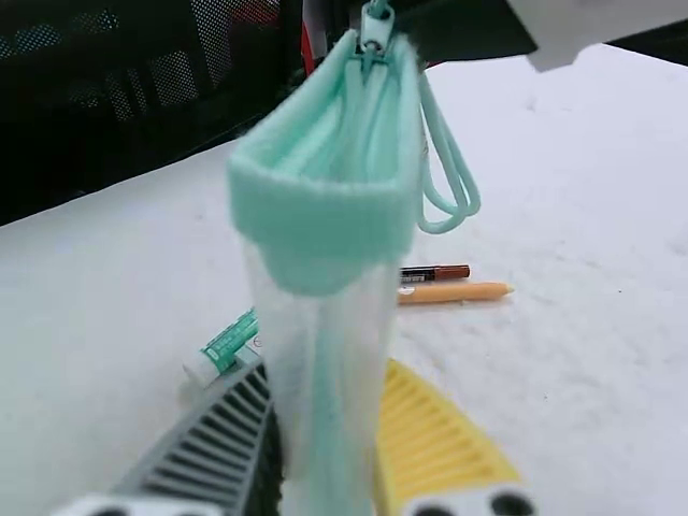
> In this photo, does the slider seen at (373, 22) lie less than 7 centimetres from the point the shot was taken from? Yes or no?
no
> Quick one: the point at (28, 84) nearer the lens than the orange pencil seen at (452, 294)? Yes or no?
no
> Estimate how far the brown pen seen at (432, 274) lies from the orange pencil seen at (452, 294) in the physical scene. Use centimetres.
2.3 centimetres
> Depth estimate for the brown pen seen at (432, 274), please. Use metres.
0.344 metres
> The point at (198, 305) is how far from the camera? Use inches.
13.5 inches
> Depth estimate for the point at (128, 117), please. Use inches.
22.9 inches
